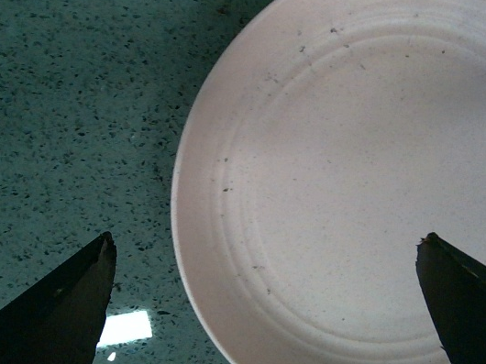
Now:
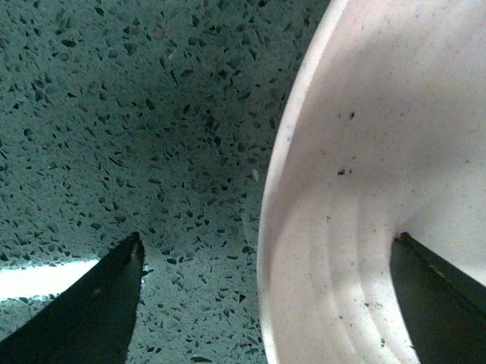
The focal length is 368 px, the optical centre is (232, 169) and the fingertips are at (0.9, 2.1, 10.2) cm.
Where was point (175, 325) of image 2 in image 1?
[146, 289]
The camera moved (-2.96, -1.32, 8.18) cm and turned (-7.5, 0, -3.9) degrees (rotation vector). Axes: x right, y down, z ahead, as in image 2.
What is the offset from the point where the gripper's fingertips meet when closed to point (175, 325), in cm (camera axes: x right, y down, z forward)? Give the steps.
In image 1: (146, 289)
Lens distortion: small
Without the rotation = (146, 289) rotated by (7.5, 0, 3.9) degrees = (143, 232)
Parallax in y = 232 - 325 = -93 px
Pixels from centre = 232 - 169 = 63 px
Depth = (focal length * move down - pixels from centre * move ahead) / parallax = (368 * (-1.32) - 63 * 8.18) / (-93) = (-485.76 - 515.34) / (-93) = -1001.1 / (-93) = 10.8 cm
Right of the camera = (x - centre x) * depth / focal length = (175 - 232) * 10.8 / 368 = -1.7 cm
Down from the camera = (y - centre y) * depth / focal length = (325 - 169) * 10.8 / 368 = 4.6 cm
Offset = (right, down, depth) - fingertips = (-1.7, 4.6, 10.8) - (0.9, 2.1, 10.2) = (-2.6, 2.5, 0.6) cm
Would closing now pinch that exact spot? no
